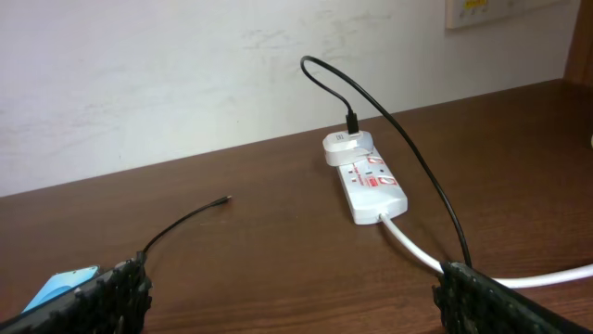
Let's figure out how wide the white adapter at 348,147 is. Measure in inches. 2 in
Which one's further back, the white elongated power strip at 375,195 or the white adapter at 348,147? the white adapter
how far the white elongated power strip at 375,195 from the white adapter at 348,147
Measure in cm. 9 cm
